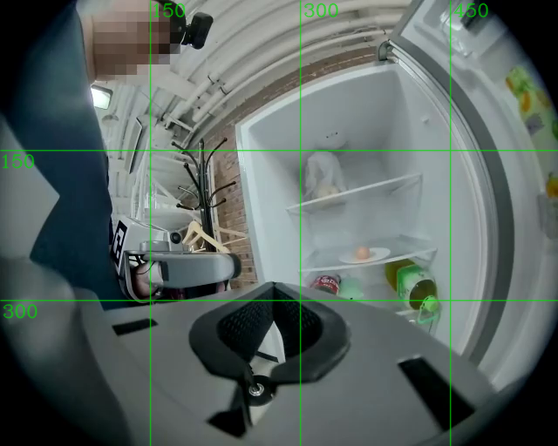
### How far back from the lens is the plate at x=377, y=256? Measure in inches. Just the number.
12.1

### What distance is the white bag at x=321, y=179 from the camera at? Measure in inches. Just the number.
18.3

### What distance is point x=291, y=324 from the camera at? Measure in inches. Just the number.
3.1

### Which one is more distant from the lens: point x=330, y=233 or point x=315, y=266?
point x=330, y=233

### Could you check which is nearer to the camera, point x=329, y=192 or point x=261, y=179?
point x=261, y=179

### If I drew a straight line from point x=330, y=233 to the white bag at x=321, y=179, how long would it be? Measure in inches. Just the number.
11.0

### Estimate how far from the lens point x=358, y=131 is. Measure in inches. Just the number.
13.7

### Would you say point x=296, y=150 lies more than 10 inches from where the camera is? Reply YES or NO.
YES

